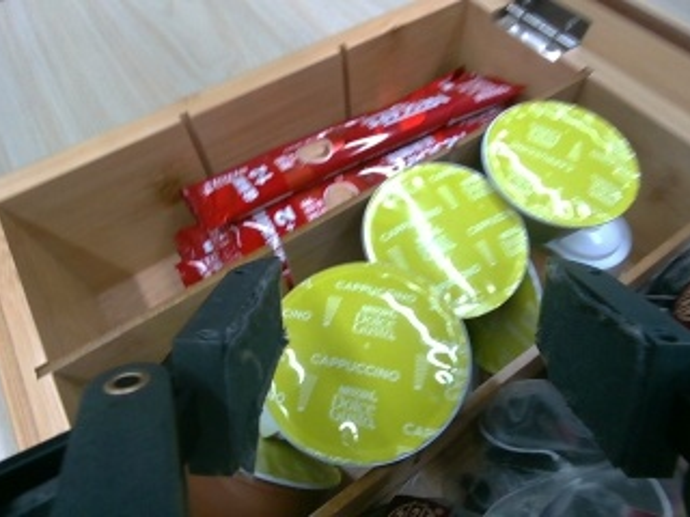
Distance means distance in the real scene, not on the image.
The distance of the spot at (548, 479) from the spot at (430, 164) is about 10.0 cm.
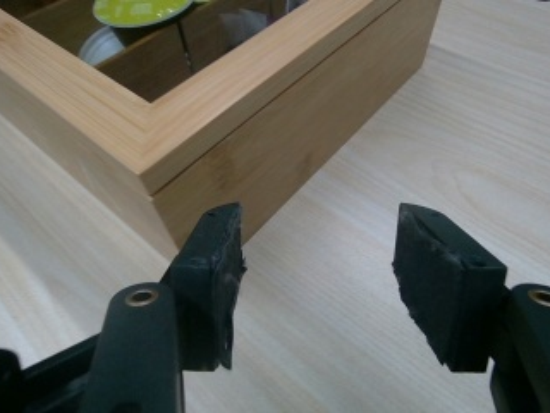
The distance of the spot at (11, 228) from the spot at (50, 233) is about 2.5 cm.
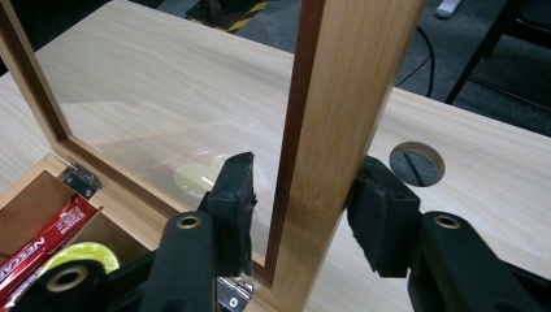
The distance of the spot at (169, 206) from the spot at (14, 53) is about 12.9 cm.
